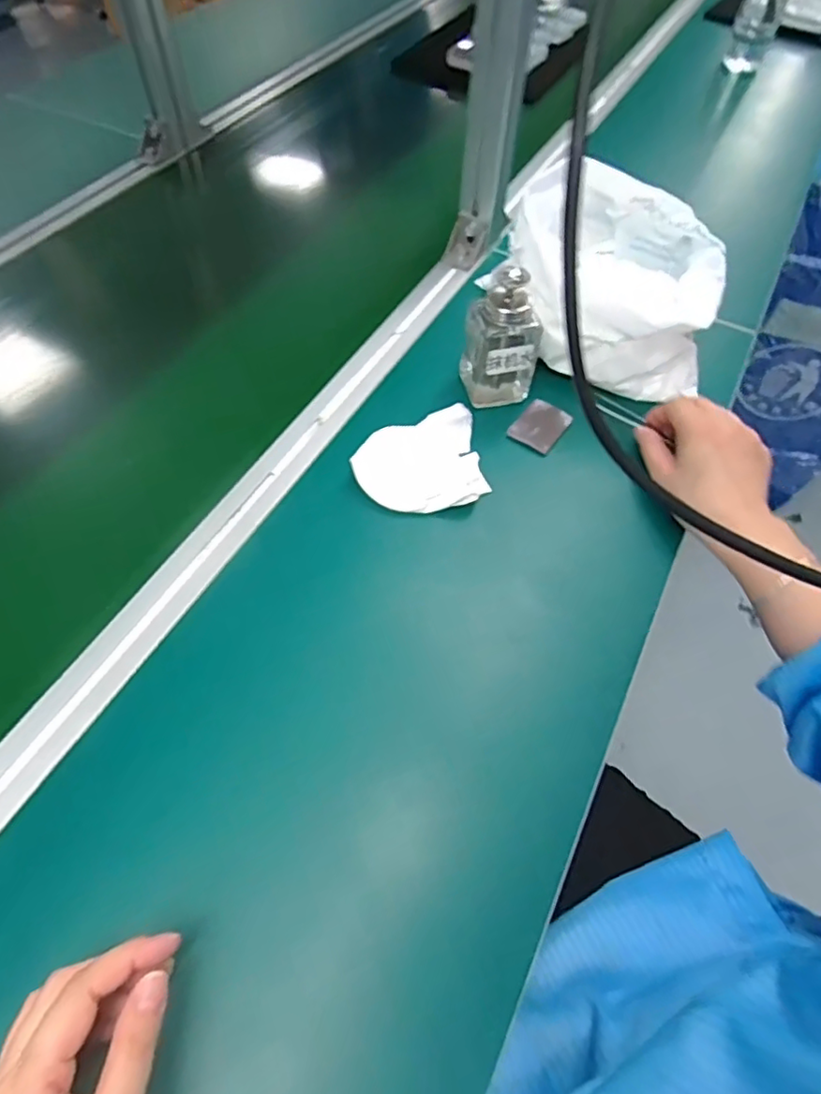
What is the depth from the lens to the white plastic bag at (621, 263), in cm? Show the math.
Edges: (618, 169), (618, 396)
True size parallel to the image plane ≈ 20.7 cm
Size in the image = 396 - 169 = 227 px
Focal length ≈ 600 px
Distance = focal length × true size / size in the image = 600 × 20.7 / 227 = 54.7 cm
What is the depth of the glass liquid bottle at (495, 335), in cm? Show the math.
Edges: (511, 261), (489, 408)
True size parallel to the image plane ≈ 12.9 cm
Size in the image = √((511 - 489)² + (408 - 261)²) = 149 px
Distance = focal length × true size / size in the image = 600 × 12.9 / 149 = 51.9 cm
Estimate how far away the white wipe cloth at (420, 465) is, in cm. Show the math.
Edges: (350, 470), (472, 430)
True size parallel to the image plane ≈ 10.7 cm
Size in the image = √((472 - 350)² + (470 - 430)²) = 128 px
Distance = focal length × true size / size in the image = 600 × 10.7 / 128 = 50.2 cm
